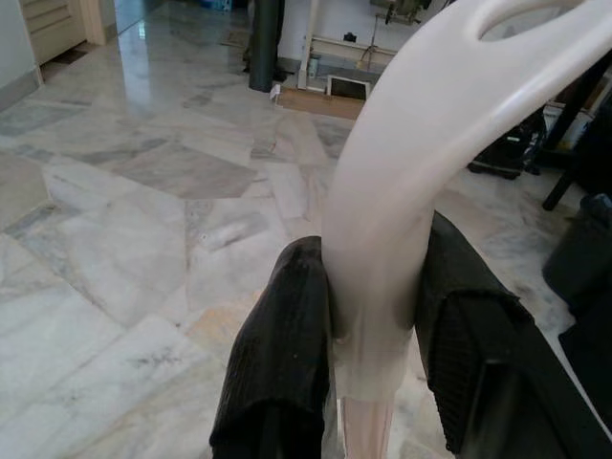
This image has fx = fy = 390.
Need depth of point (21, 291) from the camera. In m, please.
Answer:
about 0.887 metres
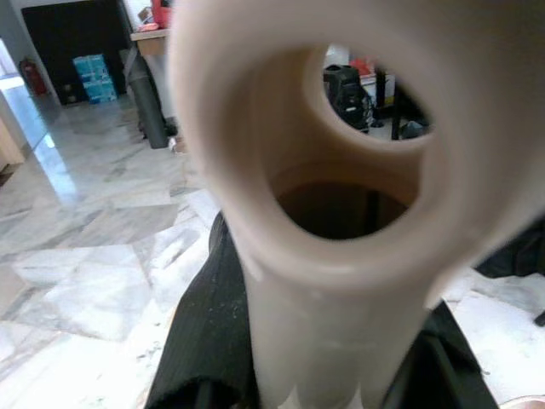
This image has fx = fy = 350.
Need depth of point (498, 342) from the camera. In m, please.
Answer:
about 0.862 metres
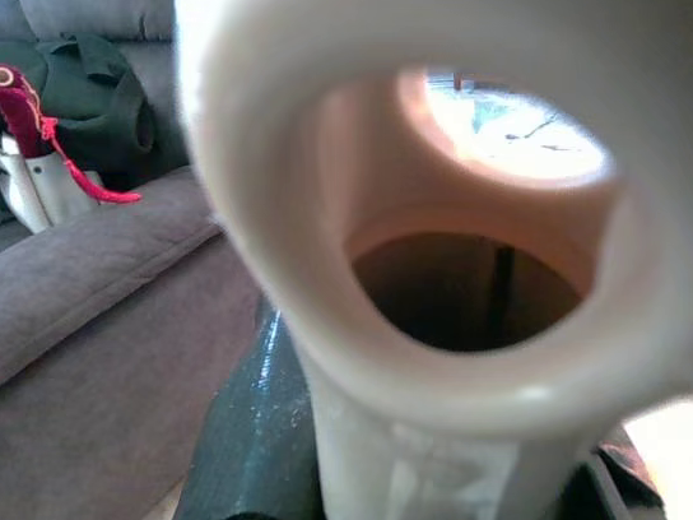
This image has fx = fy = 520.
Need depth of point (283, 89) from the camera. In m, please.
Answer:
about 0.044 metres
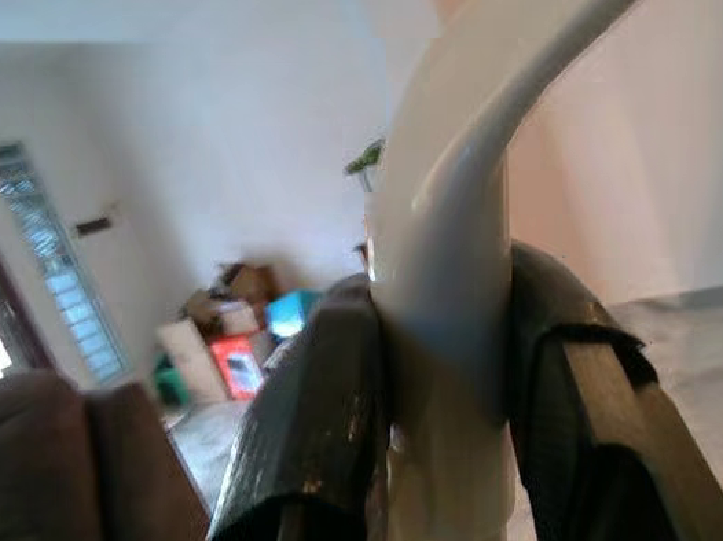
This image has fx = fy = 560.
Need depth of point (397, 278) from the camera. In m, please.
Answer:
about 0.075 metres
